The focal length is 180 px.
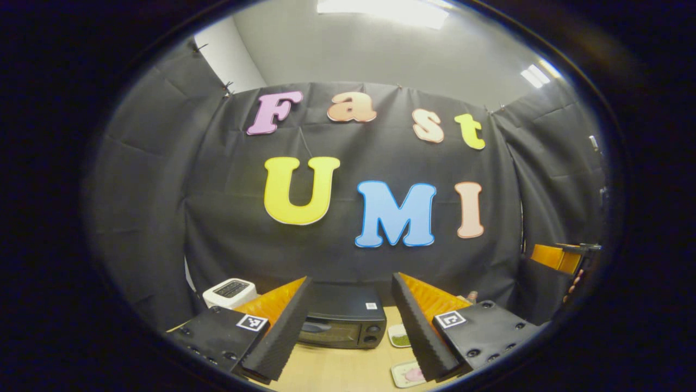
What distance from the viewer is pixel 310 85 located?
0.828 meters

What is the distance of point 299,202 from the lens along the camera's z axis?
72.0 cm

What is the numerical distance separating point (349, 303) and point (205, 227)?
2.646 feet

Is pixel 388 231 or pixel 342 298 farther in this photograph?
pixel 388 231

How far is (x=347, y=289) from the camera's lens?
0.550 metres

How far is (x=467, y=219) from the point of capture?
72.4cm

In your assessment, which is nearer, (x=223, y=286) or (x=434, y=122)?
(x=223, y=286)

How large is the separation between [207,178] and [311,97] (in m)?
0.776

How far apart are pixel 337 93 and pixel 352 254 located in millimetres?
960

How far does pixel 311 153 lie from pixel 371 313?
2.442 ft

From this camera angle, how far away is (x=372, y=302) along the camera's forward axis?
452 mm

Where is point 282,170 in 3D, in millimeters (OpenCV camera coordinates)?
(-295, -143, 730)

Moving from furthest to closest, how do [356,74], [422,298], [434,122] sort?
1. [356,74]
2. [434,122]
3. [422,298]

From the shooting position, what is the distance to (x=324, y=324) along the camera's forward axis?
342 mm

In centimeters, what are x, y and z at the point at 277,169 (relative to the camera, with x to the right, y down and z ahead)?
(-32.2, -15.0, 73.0)

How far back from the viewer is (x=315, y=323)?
1.113 ft

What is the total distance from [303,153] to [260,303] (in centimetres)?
75.6

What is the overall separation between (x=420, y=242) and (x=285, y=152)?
2.551 feet

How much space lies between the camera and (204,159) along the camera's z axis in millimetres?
721

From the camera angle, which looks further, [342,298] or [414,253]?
[414,253]

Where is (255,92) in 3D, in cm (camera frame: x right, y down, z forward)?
(-61.0, -79.8, 81.8)

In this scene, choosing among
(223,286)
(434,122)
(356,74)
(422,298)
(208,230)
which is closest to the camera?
(422,298)

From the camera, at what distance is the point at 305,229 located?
70.1 centimetres
